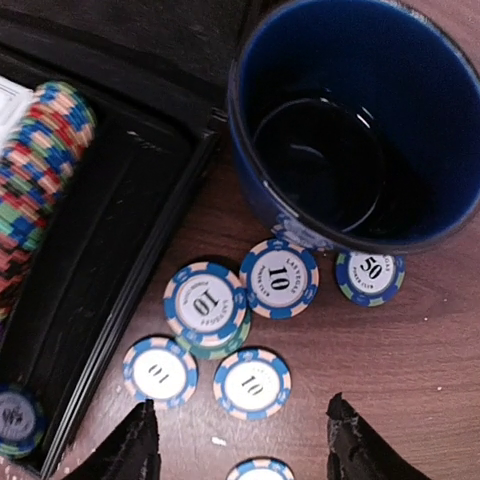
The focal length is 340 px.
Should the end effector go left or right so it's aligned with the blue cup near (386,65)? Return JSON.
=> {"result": "right"}
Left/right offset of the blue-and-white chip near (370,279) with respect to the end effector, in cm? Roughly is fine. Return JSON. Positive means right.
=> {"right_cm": 7}
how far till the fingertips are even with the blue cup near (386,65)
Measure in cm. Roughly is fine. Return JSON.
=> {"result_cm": 7}
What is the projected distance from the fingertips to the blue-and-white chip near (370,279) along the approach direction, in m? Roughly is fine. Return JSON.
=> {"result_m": 0.08}
